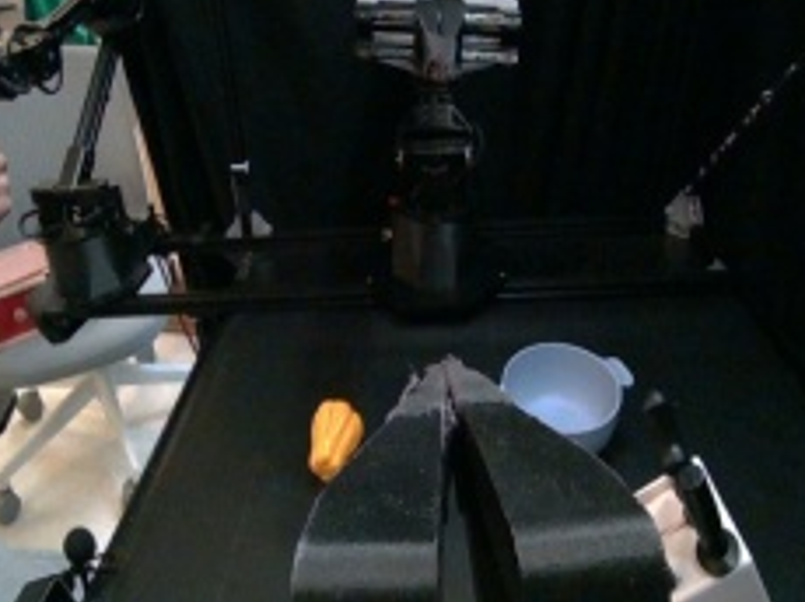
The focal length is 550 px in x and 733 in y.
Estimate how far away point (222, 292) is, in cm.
81.1
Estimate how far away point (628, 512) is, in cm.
7.7
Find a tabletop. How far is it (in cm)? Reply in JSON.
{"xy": [271, 544], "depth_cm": 49.2}
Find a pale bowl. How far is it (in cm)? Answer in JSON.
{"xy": [561, 393], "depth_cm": 61.3}
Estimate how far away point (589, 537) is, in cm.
7.4
